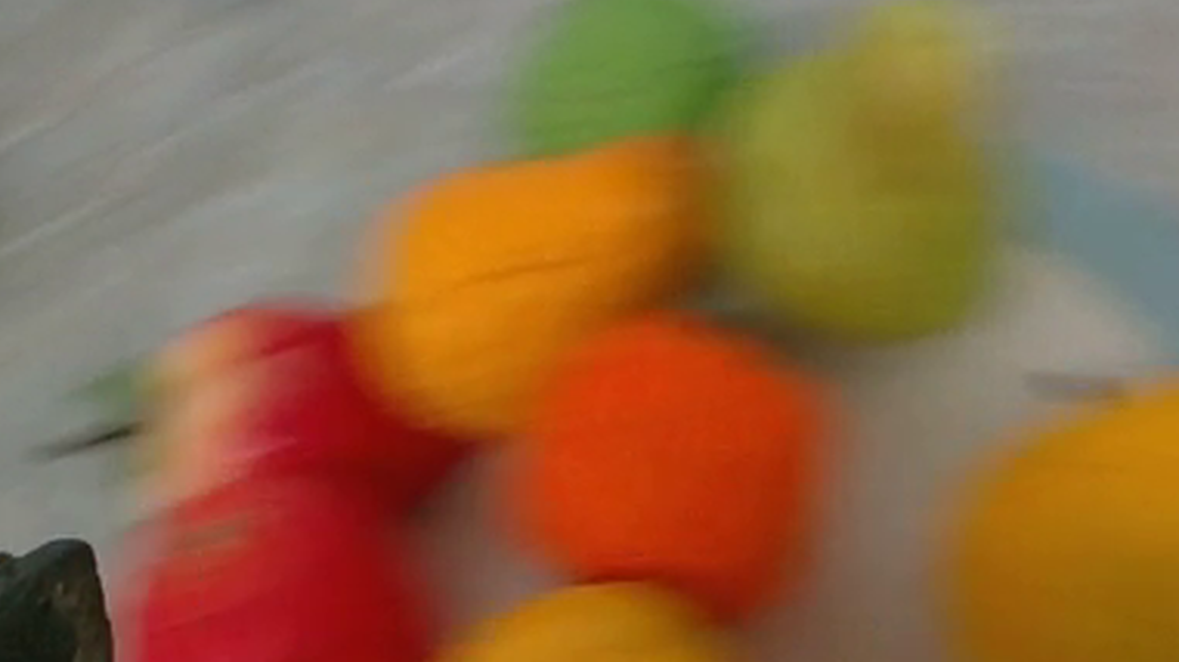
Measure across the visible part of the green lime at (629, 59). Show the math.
Physical size ≈ 6.3 cm
Opposite edges: (508, 78), (756, 41)
Size in the image = sqrt((756 - 508)^2 + (78 - 41)^2) = 251 px
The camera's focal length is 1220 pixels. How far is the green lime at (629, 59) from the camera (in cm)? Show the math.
Depth = focal length * physical size / size in the image = 1220 * 6.3 / 251 = 30.6 cm
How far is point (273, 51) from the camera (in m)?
0.464
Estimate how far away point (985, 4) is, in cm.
39.3
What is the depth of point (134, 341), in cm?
36.0
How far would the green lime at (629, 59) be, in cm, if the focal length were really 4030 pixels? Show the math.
Depth = focal length * physical size / size in the image = 4030 * 6.3 / 251 = 101.2 cm
